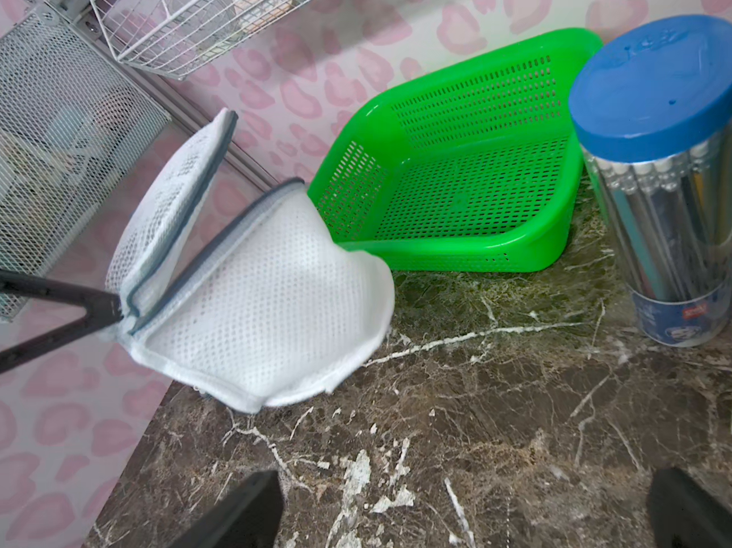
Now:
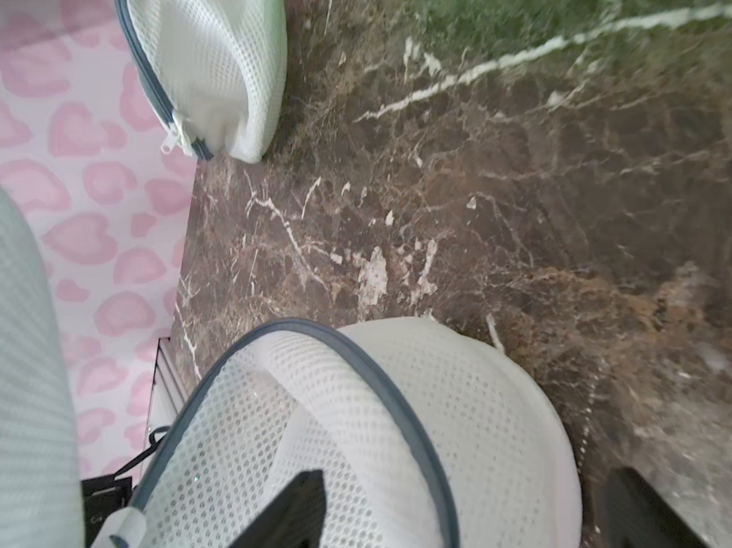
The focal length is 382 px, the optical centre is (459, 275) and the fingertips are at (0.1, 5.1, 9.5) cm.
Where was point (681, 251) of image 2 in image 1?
[536, 424]
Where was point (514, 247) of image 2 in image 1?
[459, 434]
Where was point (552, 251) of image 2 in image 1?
[479, 433]
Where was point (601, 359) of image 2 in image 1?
[510, 487]
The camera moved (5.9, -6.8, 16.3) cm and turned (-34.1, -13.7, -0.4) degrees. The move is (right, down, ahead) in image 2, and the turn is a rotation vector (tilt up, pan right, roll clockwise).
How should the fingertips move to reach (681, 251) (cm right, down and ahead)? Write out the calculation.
Match in image 1: (536, 424)
Lens distortion: small, but non-square pixels can throw off triangulation
Depth ≈ 14.1 cm
Right of the camera = (x − centre x) × depth / focal length = (681 − 459) × 14.1 / 382 = 8.2 cm
Down from the camera = (y − centre y) × depth / focal length = (251 − 275) × 14.1 / 382 = -0.9 cm
From the fingertips = (right, down, depth) − fingertips = (8.2, -0.9, 14.1) − (0.1, 5.1, 9.5) = (8.1, -6.0, 4.6) cm
If I closed now, would that point be between the fingertips? no
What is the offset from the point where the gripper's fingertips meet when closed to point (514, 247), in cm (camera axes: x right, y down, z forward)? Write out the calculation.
Match in image 1: (459, 434)
Lens distortion: small, but non-square pixels can throw off triangulation
Depth ≈ 19.0 cm
Right of the camera = (x − centre x) × depth / focal length = (514 − 459) × 19.0 / 382 = 2.7 cm
Down from the camera = (y − centre y) × depth / focal length = (247 − 275) × 19.0 / 382 = -1.4 cm
From the fingertips = (right, down, depth) − fingertips = (2.7, -1.4, 19.0) − (0.1, 5.1, 9.5) = (2.6, -6.5, 9.5) cm
If I closed now, would that point be between the fingertips? no
